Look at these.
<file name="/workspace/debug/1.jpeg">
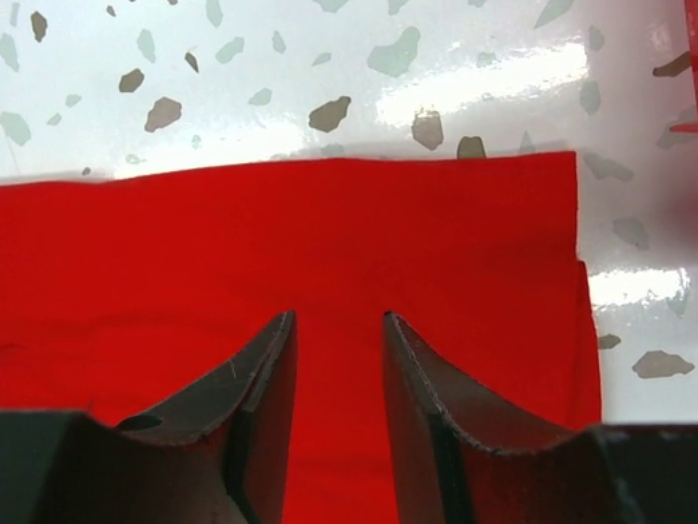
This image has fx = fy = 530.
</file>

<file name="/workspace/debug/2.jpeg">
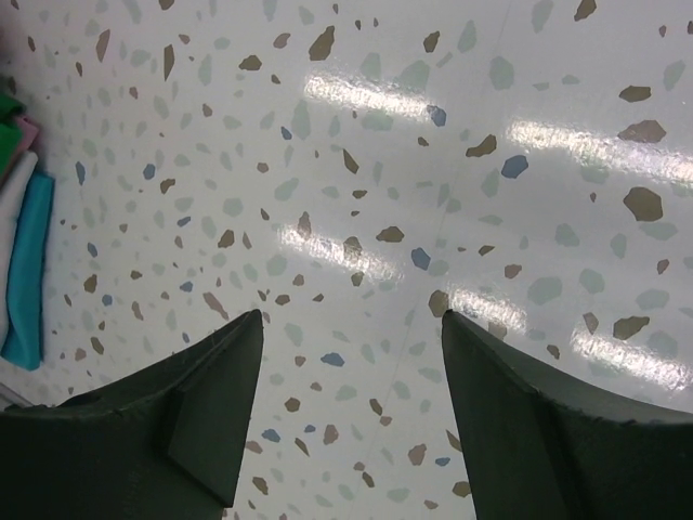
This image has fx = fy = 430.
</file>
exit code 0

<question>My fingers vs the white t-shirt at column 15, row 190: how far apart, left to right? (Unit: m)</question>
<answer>0.318 metres left</answer>
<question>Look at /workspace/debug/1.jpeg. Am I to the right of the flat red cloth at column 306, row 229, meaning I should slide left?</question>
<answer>yes</answer>
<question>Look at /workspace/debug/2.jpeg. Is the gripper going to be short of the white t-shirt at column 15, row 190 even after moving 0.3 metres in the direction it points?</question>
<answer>no</answer>
